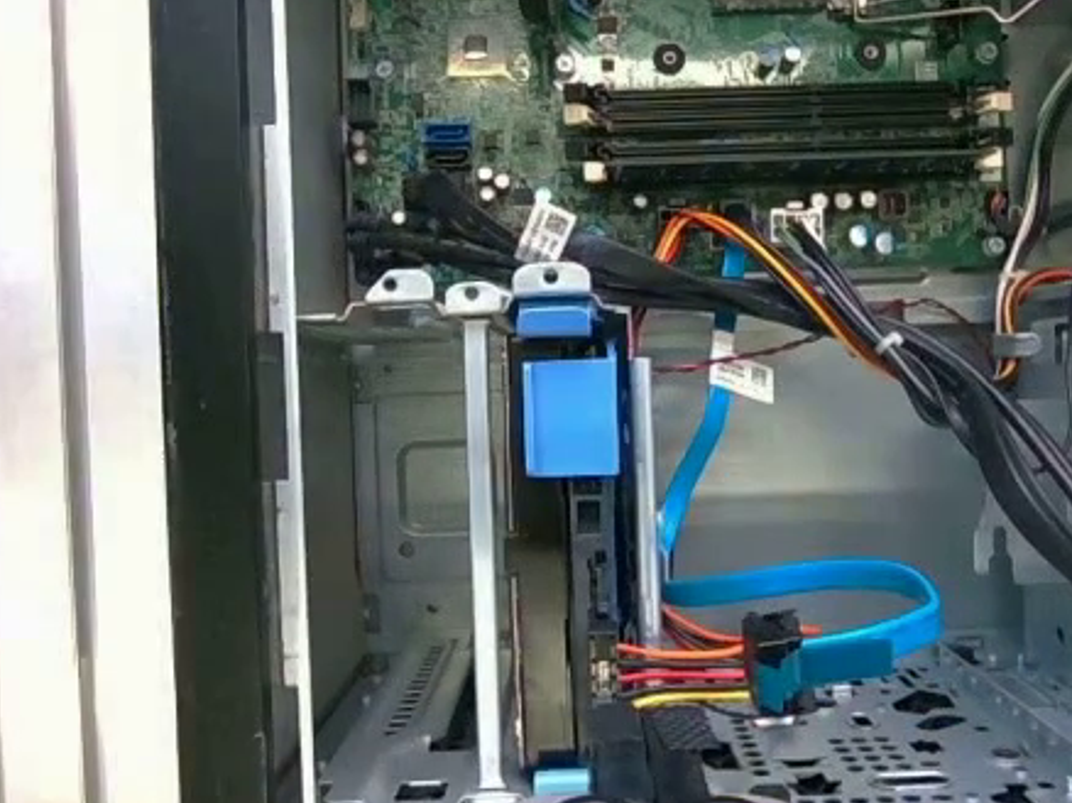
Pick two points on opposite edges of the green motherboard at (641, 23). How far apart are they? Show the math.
Actual size ≈ 24.1 cm
Edge pixels: (346, 23), (997, 23)
Size in the image = 997 − 346 = 651 px
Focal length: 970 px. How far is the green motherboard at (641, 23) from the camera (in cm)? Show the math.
Depth = focal length × actual size ÷ size in the image = 970 × 24.1 ÷ 651 = 35.9 cm
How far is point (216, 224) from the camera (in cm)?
20.1
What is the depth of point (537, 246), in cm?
29.1
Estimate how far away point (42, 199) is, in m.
0.377
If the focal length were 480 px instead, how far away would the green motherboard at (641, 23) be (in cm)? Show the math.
Depth = focal length × actual size ÷ size in the image = 480 × 24.1 ÷ 651 = 17.8 cm
